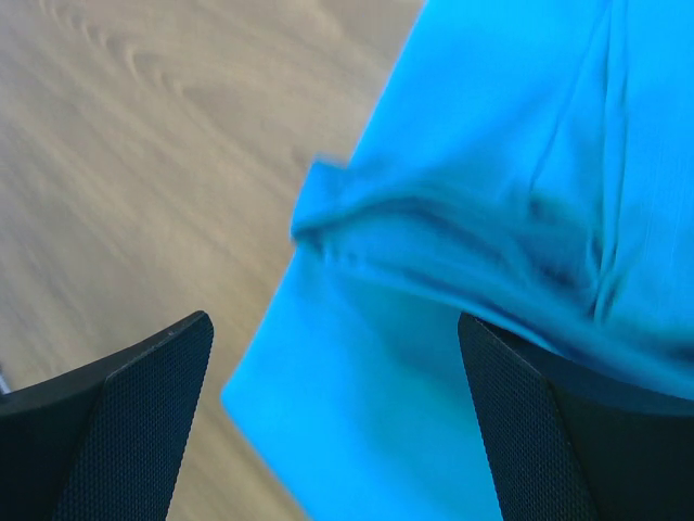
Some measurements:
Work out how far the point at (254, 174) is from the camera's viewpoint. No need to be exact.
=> Roughly 0.22 m.
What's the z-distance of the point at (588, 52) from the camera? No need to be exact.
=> Its depth is about 0.13 m.
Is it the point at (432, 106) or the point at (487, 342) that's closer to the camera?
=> The point at (487, 342) is the nearer one.
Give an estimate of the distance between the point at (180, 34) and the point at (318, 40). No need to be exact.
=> Somewhere around 0.10 m.
